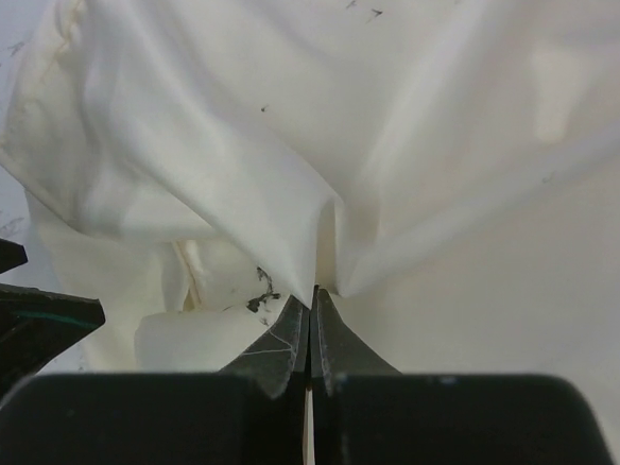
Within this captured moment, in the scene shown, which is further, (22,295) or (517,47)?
(517,47)

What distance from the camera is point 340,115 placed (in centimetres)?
19.8

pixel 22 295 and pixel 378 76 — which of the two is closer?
pixel 22 295

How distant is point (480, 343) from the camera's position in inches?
8.84

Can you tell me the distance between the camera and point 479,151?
0.651 feet

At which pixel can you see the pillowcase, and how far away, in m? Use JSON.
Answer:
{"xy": [243, 144], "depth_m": 0.168}

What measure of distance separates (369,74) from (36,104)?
17.7cm

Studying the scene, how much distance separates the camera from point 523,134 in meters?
0.20

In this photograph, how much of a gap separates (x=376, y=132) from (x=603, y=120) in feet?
0.35

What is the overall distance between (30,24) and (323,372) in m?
0.37

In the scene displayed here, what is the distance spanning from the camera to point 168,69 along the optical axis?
0.18 metres

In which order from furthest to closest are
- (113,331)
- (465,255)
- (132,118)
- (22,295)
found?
(113,331)
(465,255)
(132,118)
(22,295)

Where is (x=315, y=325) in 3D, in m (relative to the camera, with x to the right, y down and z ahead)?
(0.002, 0.024, 0.107)

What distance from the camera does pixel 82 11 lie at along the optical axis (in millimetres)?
206

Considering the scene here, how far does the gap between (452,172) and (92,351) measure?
9.78 inches

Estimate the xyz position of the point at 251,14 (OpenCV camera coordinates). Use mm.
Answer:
(-28, -105, 201)

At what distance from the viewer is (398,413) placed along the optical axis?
31 millimetres

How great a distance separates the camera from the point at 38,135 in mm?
225
